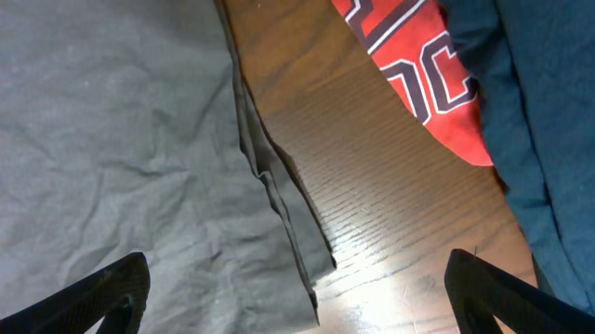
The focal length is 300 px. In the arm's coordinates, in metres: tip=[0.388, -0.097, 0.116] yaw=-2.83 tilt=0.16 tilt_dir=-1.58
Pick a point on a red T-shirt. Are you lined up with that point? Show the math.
Red T-shirt: pixel (397, 26)
Going straight down, the gripper lands at: (286, 166)
Offset right in the image ≈ 0.066 m
Offset up in the image ≈ 0.090 m
Image right, in the arm's axes = (cos(yaw), sin(yaw)) = (cos(-2.83), sin(-2.83)) = (-0.952, -0.307)
Image up, in the arm's axes = (-sin(yaw), cos(yaw)) = (0.307, -0.952)
Move = offset right × image right + offset up × image up = 0.066 × (-0.952, -0.307) + 0.090 × (0.307, -0.952) = (-0.035, -0.106) m
Goal = tip + move = (0.388, -0.097) + (-0.035, -0.106) = (0.353, -0.203) m
Distance to move = √((-0.035)² + (-0.106)²) = 0.112 m
Lined up (within 0.02 m)? 0.112 ≥ 0.02, so no
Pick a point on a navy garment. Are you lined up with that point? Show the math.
Navy garment: pixel (523, 41)
Going straight down, the gripper lands at: (286, 166)
Offset right in the image ≈ 0.122 m
Offset up in the image ≈ 0.079 m
Image right, in the arm's axes = (cos(yaw), sin(yaw)) = (cos(-2.83), sin(-2.83)) = (-0.952, -0.307)
Image up, in the arm's axes = (-sin(yaw), cos(yaw)) = (0.307, -0.952)
Move = offset right × image right + offset up × image up = 0.122 × (-0.952, -0.307) + 0.079 × (0.307, -0.952) = (-0.092, -0.113) m
Goal = tip + move = (0.388, -0.097) + (-0.092, -0.113) = (0.296, -0.210) m
Distance to move = √((-0.092)² + (-0.113)²) = 0.146 m
Lined up (within 0.02 m)? 0.146 ≥ 0.02, so no
